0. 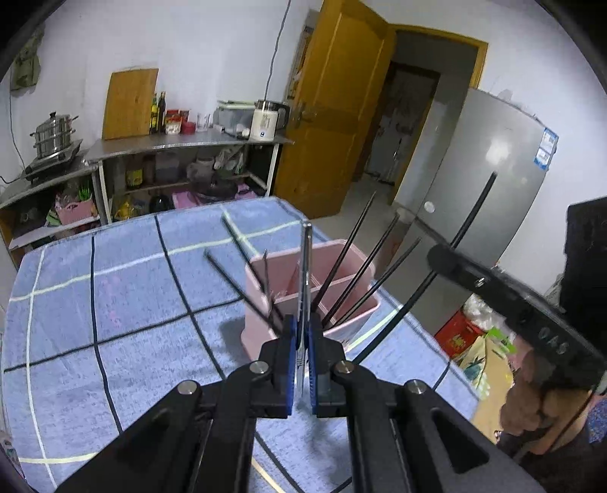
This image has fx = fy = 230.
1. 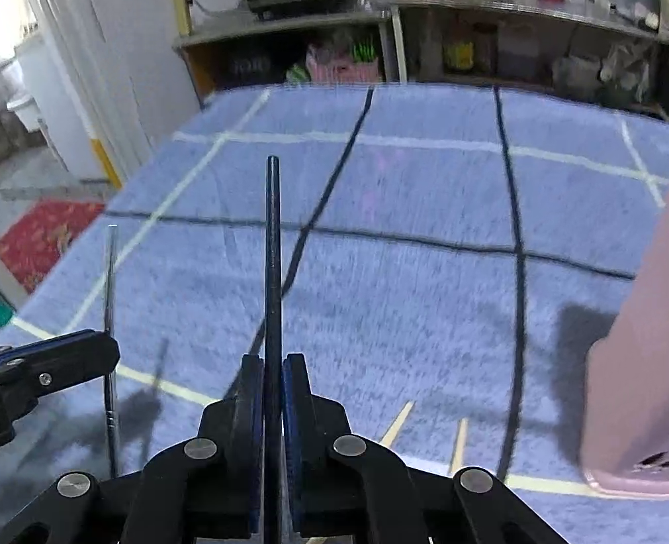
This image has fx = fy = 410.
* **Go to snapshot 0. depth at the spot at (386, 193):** 327.9 centimeters
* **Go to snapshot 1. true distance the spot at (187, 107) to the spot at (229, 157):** 106.1 centimeters
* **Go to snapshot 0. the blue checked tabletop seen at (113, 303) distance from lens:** 28.4 centimeters
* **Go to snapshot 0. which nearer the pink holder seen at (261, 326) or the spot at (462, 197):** the pink holder seen at (261, 326)
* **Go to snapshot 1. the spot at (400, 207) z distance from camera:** 32.9 centimeters
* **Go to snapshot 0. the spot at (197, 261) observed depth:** 40.4 centimeters
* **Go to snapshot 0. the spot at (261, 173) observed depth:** 152.0 centimeters
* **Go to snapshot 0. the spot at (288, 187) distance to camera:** 165.8 centimeters
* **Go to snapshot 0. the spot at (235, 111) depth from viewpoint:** 116.3 centimeters
